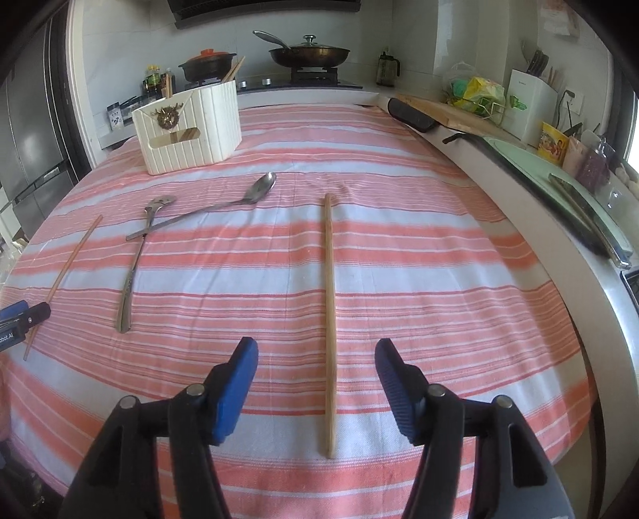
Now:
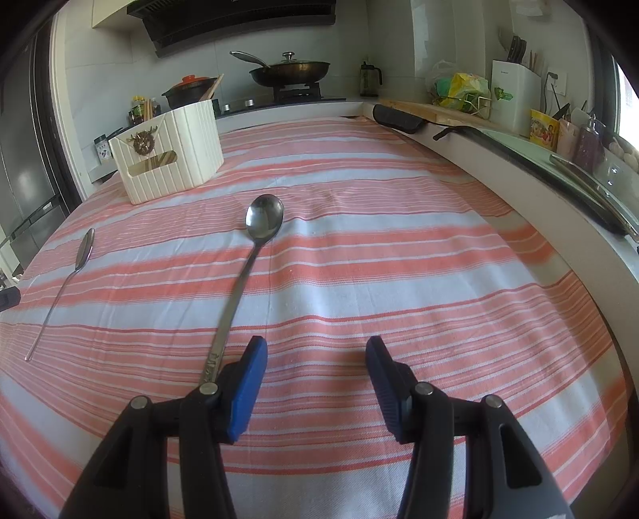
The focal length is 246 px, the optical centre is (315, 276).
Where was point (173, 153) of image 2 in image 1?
[196, 129]
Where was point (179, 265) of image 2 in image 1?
[204, 237]
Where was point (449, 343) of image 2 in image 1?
[434, 323]
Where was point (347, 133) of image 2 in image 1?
[361, 124]
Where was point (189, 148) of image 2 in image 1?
[213, 126]
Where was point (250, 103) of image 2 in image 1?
[267, 82]
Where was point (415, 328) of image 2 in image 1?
[407, 308]
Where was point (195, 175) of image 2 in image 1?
[216, 152]
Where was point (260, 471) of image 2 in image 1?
[278, 412]
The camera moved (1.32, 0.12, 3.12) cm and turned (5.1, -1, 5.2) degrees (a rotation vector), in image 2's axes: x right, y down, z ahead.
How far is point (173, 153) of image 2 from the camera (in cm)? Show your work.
Match in image 1: (196, 129)
Lens distortion: too large to triangulate
Estimated depth ~ 26.8 cm
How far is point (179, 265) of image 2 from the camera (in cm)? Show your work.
Match in image 1: (204, 237)
Lens distortion: too large to triangulate
Estimated depth ~ 18.5 cm
